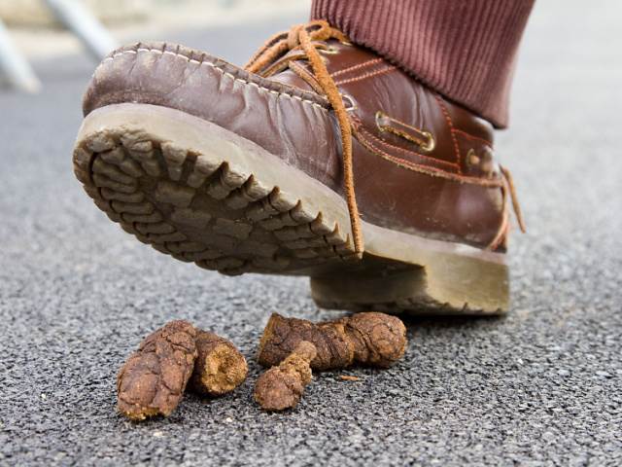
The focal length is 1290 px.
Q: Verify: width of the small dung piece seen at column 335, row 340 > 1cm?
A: Yes
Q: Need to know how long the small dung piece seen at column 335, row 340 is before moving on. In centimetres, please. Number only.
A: 8.3
